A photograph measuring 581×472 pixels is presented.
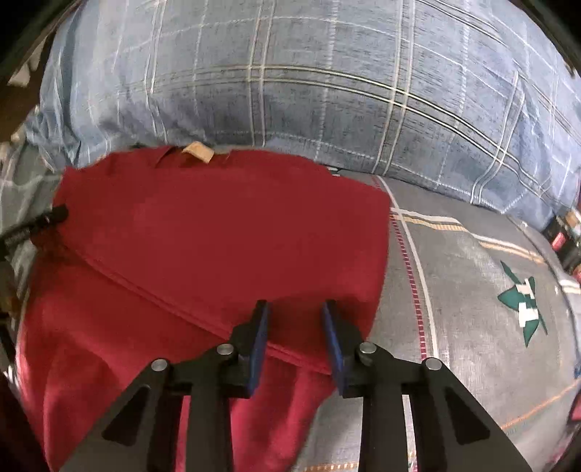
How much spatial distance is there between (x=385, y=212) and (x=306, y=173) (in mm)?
72

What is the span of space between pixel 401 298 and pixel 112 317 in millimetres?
205

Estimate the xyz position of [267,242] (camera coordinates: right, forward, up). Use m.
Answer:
(-0.017, 0.137, 0.003)

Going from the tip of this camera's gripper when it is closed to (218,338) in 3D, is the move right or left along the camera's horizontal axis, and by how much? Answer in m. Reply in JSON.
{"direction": "left", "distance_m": 0.042}

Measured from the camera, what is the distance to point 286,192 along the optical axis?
0.530 feet

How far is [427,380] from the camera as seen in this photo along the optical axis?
5.7cm

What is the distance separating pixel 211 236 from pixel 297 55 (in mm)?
205

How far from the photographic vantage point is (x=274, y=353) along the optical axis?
0.103 metres

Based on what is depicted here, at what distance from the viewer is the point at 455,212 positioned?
8.35 inches

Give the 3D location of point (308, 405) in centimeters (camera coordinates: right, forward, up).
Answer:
(0.6, 9.3, -8.0)

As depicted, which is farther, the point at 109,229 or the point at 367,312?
the point at 109,229

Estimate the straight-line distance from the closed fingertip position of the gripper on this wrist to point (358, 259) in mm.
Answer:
47

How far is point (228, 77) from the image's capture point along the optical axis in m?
0.192

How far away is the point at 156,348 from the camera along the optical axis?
0.342 ft

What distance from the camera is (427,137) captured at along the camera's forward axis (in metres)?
0.201

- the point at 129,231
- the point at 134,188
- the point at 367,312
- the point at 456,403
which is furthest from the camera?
the point at 134,188

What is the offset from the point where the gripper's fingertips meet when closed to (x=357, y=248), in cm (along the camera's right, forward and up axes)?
(3.8, 0.7, 3.6)

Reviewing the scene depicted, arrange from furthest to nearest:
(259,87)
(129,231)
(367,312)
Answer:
(259,87) > (129,231) > (367,312)

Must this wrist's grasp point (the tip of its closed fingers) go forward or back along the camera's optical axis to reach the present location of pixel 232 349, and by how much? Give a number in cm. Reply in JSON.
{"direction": "back", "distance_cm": 5.5}

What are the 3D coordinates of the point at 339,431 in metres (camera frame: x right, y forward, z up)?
(0.025, 0.092, -0.103)

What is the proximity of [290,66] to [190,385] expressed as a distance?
269 mm

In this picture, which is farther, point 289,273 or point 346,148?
point 346,148

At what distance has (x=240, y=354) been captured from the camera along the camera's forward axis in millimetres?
73

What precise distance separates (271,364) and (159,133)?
32.2 cm

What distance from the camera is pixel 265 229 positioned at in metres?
0.142

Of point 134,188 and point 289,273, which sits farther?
point 134,188

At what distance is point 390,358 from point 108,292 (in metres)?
0.179
